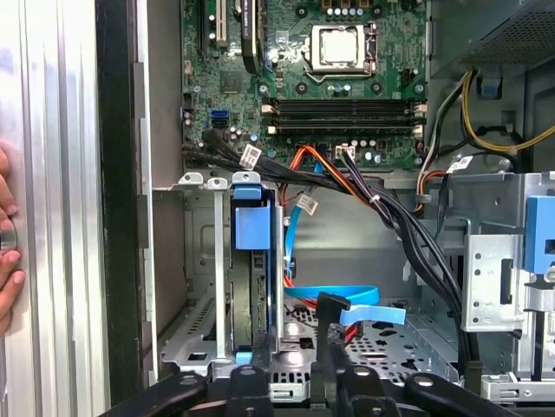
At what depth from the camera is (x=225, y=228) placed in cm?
21.6

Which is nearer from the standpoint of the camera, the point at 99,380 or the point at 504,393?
the point at 504,393

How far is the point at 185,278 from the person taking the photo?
0.355m

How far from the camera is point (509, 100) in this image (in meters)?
0.352

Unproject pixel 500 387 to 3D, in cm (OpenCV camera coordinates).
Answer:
(13.7, 10.7, 20.7)

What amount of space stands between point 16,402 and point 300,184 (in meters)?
0.403

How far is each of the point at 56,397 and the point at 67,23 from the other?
1.346 feet

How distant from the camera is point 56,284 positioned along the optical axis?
0.378 m

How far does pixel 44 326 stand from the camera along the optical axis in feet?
1.250

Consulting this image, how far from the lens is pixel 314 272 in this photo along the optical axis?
0.373 metres

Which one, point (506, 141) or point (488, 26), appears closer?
point (488, 26)

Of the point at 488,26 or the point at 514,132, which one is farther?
the point at 514,132

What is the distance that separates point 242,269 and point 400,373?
12.9 centimetres

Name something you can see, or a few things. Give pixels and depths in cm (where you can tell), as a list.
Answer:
- blue cable (363, 308)
- disk (256, 295): 22.1 cm

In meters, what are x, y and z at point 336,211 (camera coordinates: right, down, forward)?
(0.064, -0.001, 0.370)

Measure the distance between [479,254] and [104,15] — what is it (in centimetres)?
25.8

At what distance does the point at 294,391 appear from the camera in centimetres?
20.7

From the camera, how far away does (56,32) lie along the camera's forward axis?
0.360 metres
